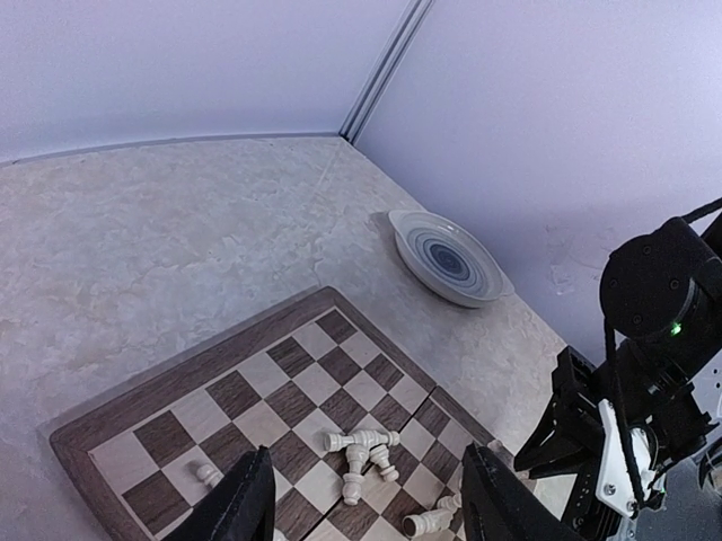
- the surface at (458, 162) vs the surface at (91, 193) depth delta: 37.1 cm
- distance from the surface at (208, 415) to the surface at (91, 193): 28.2 cm
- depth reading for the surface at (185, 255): 36.3 cm
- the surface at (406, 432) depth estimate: 30.6 cm
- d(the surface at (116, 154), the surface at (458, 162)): 58.0 cm
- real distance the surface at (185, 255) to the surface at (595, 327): 67.0 cm
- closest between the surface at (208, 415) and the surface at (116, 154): the surface at (208, 415)
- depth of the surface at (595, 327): 64.1 cm
